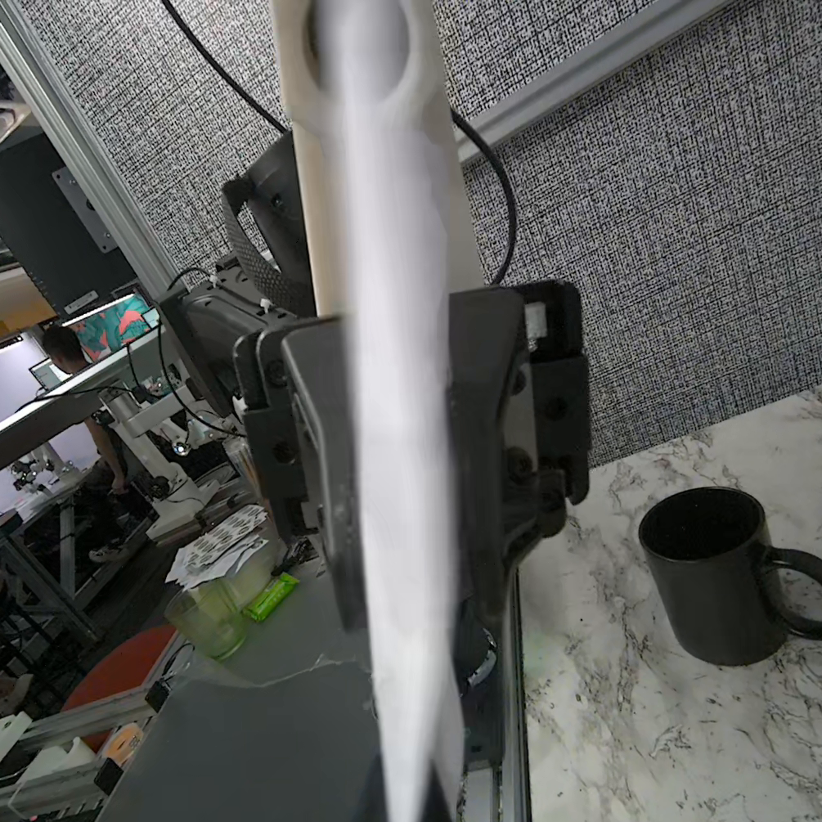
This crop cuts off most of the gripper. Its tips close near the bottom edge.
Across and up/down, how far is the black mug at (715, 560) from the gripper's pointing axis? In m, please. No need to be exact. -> Move the gripper 0.21 m right and 0.13 m down.
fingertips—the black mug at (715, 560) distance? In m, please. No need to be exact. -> It measures 0.36 m.
